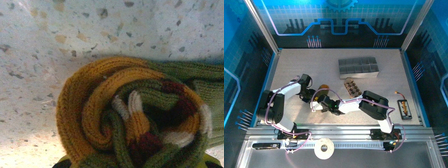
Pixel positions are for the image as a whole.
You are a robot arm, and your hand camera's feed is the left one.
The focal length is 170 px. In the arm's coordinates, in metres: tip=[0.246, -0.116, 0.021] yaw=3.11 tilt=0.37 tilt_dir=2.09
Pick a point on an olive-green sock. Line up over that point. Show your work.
Olive-green sock: pixel (136, 123)
Going straight down, the gripper lands at: (133, 118)
Offset right in the picture ≈ -0.002 m
Offset up in the picture ≈ 0.031 m (measured parallel to the ground, though from here the point appears below the landing spot)
Picture right, in the arm's axes = (cos(yaw), sin(yaw)) = (cos(3.11), sin(3.11)) = (-1.000, 0.032)
Picture up, in the arm's axes = (-sin(yaw), cos(yaw)) = (-0.032, -1.000)
Move = offset right * picture right + offset up * picture up = -0.002 * (-1.000, 0.032) + 0.031 * (-0.032, -1.000) = (0.001, -0.031) m
Goal = tip + move = (0.246, -0.116) + (0.001, -0.031) = (0.247, -0.147) m
Distance to move = sqrt(0.001^2 + (-0.031)^2) = 0.031 m
Lined up before the move (within 0.02 m)? 0.031 >= 0.02, so no
